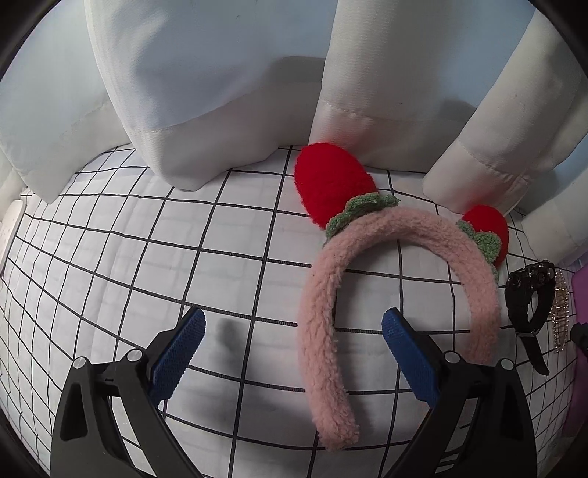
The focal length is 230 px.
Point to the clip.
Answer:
(560, 320)

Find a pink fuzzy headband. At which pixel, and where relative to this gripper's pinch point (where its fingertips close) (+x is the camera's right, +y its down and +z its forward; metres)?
(323, 313), offset (0.015, -0.002, -0.023)

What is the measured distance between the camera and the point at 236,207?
0.540 feet

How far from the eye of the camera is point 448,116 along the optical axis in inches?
5.08

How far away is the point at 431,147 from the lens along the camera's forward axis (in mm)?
161

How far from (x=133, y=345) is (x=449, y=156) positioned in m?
0.270

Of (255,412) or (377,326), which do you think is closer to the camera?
(255,412)

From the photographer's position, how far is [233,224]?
0.517 ft

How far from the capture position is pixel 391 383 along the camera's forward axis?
11.0 centimetres

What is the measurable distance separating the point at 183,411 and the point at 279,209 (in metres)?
0.155

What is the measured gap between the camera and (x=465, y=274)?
12.9cm

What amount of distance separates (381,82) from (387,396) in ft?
0.626

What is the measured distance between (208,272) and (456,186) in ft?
0.663

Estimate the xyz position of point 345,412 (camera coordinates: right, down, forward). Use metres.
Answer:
(0.026, 0.083, 0.088)

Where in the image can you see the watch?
[529, 305]

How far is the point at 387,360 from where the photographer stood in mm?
117

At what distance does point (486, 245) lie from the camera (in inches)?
4.58

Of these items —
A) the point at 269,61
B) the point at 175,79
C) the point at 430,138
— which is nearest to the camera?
the point at 175,79

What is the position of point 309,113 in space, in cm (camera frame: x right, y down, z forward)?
(1.4, -11.6, 17.3)

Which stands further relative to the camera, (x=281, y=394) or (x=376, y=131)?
(x=376, y=131)
